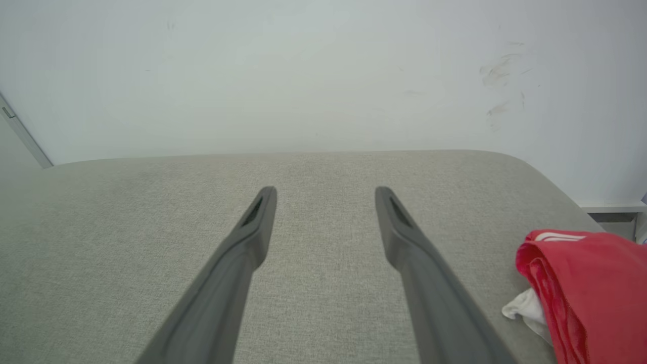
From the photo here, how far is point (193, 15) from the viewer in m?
0.540

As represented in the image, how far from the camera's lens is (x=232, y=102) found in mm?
638

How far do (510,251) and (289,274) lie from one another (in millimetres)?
241

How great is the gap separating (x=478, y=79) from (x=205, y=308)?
0.675 metres

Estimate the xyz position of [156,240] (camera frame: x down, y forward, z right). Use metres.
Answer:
(0.077, 0.303, -0.206)

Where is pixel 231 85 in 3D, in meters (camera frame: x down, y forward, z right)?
(-0.236, 0.614, -0.225)

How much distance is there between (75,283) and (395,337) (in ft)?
1.110

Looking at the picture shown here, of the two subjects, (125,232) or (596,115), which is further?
(596,115)

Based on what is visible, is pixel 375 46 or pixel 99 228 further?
pixel 375 46

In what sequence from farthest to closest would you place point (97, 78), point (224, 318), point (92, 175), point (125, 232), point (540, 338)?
point (97, 78)
point (92, 175)
point (125, 232)
point (540, 338)
point (224, 318)

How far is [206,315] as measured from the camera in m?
0.058

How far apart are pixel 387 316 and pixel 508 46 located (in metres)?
0.604

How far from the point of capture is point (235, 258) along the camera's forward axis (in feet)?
0.238

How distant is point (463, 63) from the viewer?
538 millimetres

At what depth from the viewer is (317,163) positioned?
0.452 m

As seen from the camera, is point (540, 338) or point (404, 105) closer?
point (540, 338)

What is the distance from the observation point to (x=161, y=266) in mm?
272

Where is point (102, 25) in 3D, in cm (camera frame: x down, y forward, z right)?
(-37.4, 56.7, -53.1)

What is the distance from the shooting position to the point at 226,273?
6.8 cm

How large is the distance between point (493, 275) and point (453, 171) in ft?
0.659

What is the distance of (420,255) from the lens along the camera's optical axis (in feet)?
0.236

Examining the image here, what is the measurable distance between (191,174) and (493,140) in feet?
2.303

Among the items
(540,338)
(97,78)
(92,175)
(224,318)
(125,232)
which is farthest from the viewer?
(97,78)
